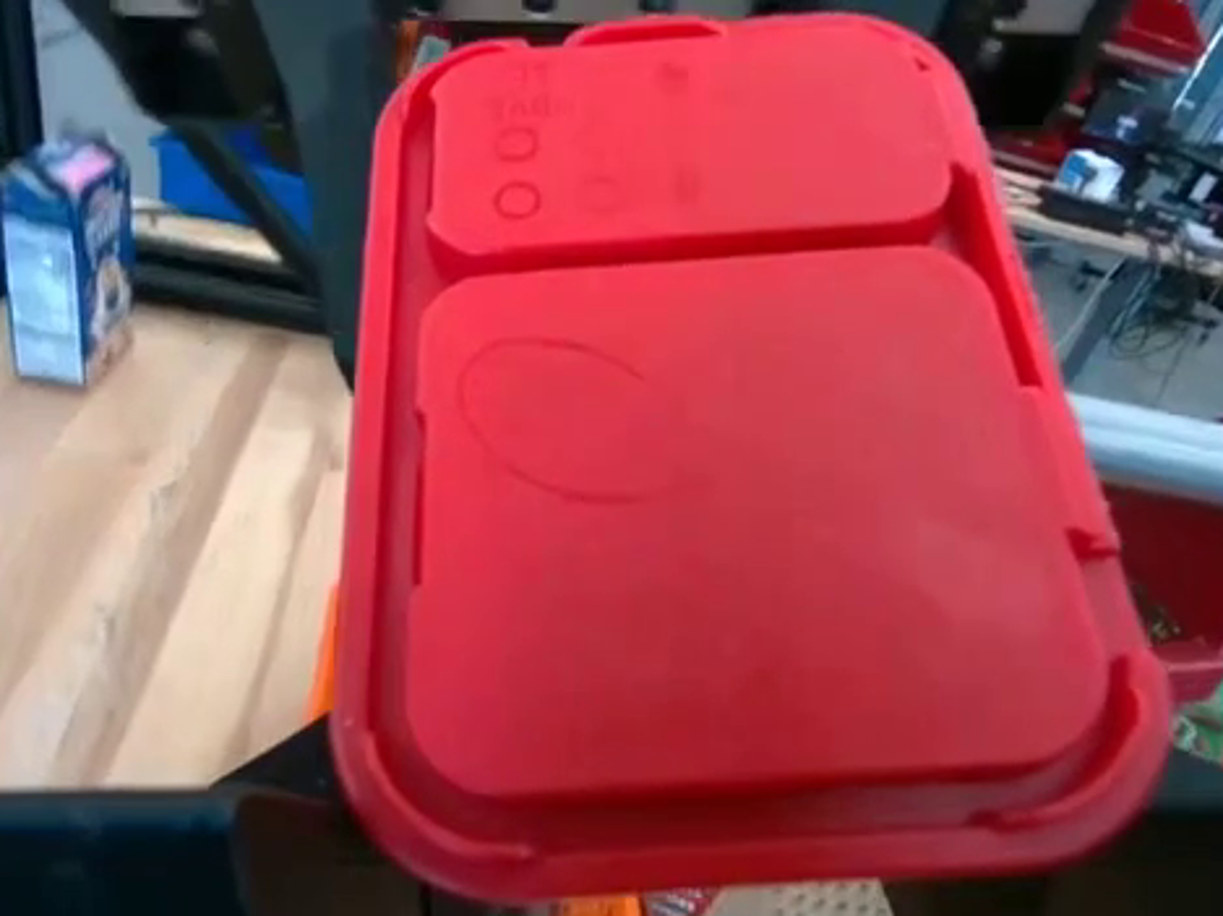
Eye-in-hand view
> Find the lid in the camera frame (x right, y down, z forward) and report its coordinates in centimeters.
[0.9, 1.0, 4.9]
